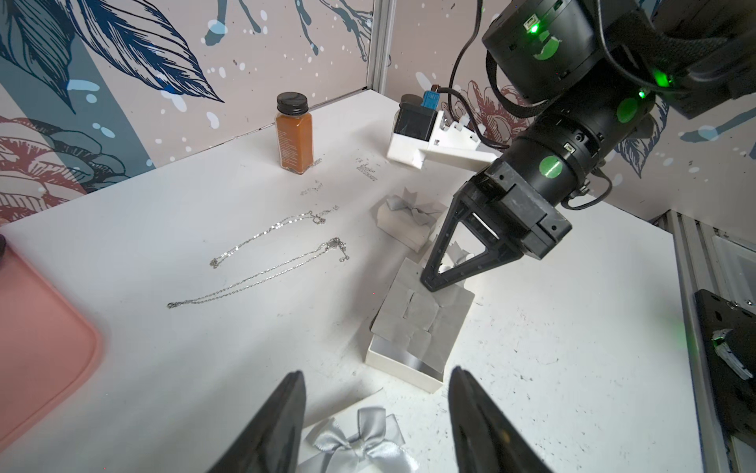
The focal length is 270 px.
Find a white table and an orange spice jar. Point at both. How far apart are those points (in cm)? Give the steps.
White table: at (573, 369), depth ~ 28.7 cm
Orange spice jar: at (294, 133), depth ~ 38.6 cm
Offset in the image plane ~ 43.1 cm
Depth offset = 38.6 - 28.7 = 9.9 cm
Total distance = sqrt(offset in the image plane**2 + depth offset**2) = sqrt(43.1**2 + 9.9**2) = 44.2 cm
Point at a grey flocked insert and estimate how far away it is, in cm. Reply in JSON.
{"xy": [422, 324], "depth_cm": 22.4}
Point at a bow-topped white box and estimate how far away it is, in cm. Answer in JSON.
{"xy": [359, 446], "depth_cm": 18.3}
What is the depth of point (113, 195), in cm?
35.3
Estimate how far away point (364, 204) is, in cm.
41.3
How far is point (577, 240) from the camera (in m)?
0.43
